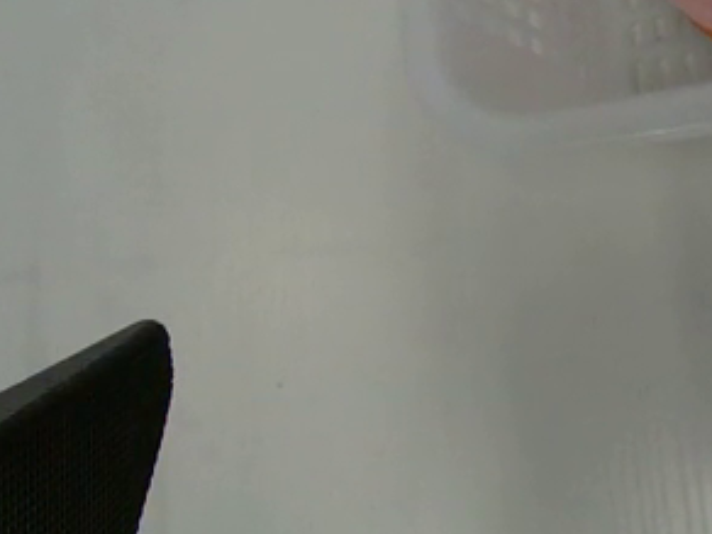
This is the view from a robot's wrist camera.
[INFO] farther item, the spot at (391,249) vs the spot at (552,130): spot at (391,249)
[INFO] farther item, the spot at (28,335) vs the spot at (279,496): spot at (28,335)
[INFO] farther item, the spot at (98,476) vs the spot at (279,223): spot at (279,223)
[INFO] the spot at (623,179) range from camera (meters): 0.357
[INFO] the spot at (552,130) → the spot at (623,179) length (meters): 0.102
